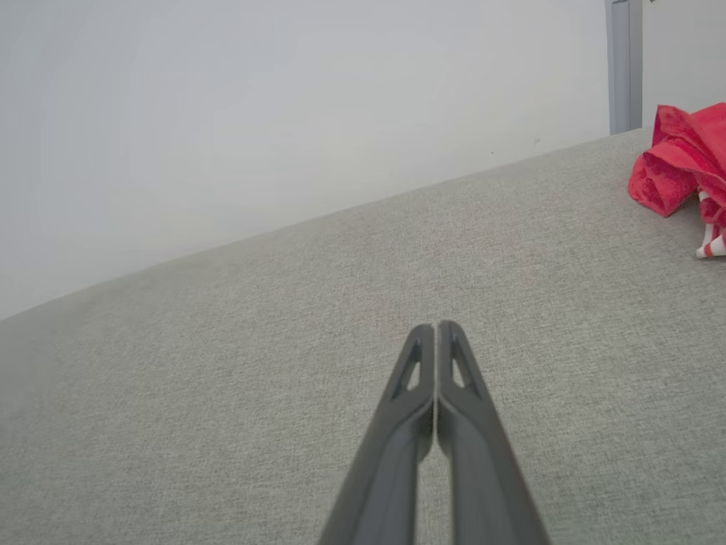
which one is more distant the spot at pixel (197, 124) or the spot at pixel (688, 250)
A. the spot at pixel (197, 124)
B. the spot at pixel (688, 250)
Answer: A. the spot at pixel (197, 124)
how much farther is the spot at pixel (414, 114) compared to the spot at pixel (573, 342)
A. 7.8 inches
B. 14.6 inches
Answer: B. 14.6 inches
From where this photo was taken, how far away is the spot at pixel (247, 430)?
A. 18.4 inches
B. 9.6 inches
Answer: B. 9.6 inches
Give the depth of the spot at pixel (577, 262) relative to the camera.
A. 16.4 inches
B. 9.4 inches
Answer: B. 9.4 inches
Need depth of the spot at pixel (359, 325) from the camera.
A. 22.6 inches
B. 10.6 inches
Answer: B. 10.6 inches
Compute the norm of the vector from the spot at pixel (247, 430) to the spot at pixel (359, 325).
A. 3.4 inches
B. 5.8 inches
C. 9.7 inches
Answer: A. 3.4 inches
